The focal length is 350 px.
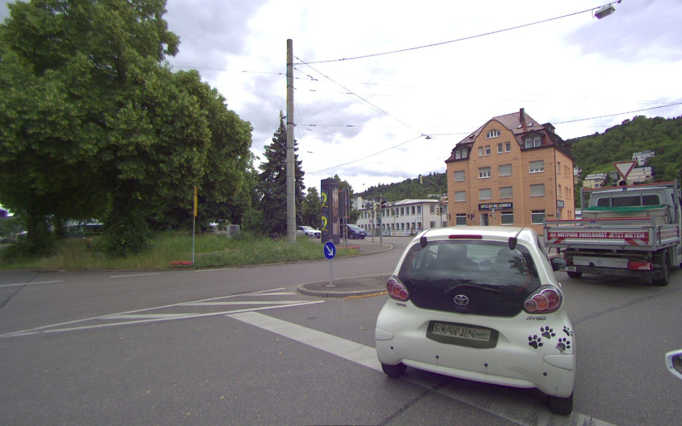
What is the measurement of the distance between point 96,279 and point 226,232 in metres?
22.5

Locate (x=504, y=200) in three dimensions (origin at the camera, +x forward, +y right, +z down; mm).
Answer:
(50957, 23404, -2128)

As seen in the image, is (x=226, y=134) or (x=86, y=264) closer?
(x=86, y=264)

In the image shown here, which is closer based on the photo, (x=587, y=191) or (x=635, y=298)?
(x=635, y=298)

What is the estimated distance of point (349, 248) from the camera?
19.1m

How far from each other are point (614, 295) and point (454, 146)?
52.7 m

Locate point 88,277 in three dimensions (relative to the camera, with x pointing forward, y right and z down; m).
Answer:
(11.08, -8.07, 1.90)

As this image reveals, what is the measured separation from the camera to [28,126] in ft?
42.0

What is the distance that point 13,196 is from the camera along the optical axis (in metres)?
24.5

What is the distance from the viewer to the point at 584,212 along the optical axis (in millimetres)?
9597

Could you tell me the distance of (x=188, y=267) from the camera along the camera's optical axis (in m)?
14.6

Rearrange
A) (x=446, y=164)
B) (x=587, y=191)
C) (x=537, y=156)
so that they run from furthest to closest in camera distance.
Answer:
(x=446, y=164)
(x=537, y=156)
(x=587, y=191)

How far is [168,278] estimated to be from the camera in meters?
10.4

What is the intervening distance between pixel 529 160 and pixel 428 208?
2476 cm

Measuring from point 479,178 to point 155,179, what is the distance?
47579 mm

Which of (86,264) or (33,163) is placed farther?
(33,163)

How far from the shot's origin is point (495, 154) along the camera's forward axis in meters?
52.0

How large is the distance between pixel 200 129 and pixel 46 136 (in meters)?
6.79

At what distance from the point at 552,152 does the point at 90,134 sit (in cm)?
5226

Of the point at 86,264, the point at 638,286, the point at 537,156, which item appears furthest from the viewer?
the point at 537,156

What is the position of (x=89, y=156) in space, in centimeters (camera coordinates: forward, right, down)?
(1420, -1033, -231)

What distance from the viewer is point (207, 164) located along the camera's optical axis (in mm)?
19252

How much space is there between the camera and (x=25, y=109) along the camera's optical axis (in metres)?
12.8
